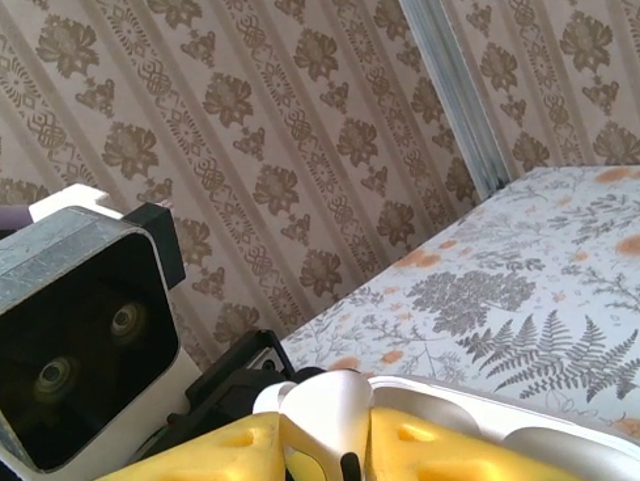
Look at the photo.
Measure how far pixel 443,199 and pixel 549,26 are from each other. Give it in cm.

About 29.1 cm.

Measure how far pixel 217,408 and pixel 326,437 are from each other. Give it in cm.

About 6.1 cm.

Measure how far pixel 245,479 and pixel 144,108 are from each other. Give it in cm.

About 63.4 cm.

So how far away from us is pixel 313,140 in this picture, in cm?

About 72.3 cm.

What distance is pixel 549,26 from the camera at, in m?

About 0.617 m.

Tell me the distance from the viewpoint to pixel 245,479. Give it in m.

About 0.068 m.

